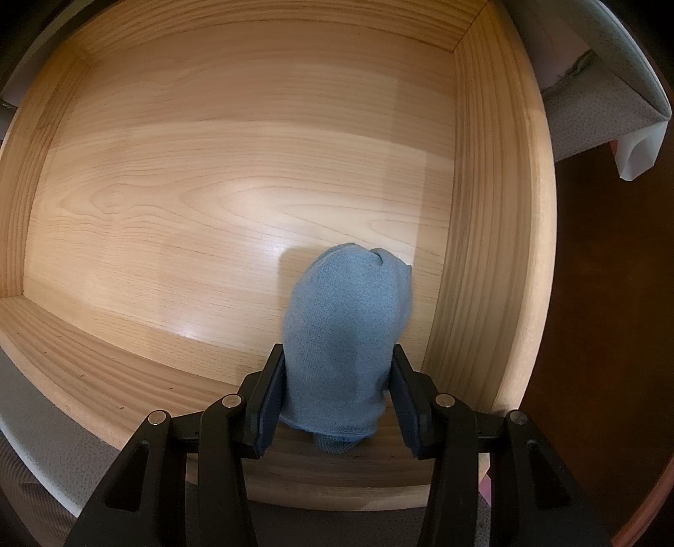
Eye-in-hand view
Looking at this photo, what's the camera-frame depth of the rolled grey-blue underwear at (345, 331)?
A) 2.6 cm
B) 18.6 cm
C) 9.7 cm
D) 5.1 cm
C
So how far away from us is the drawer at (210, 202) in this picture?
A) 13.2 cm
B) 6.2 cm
A
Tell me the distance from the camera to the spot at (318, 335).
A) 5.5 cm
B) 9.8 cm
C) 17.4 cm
B
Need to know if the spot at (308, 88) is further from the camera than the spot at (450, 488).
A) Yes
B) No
A
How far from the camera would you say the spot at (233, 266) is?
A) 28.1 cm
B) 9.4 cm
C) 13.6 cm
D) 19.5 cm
C
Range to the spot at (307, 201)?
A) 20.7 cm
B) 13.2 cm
B
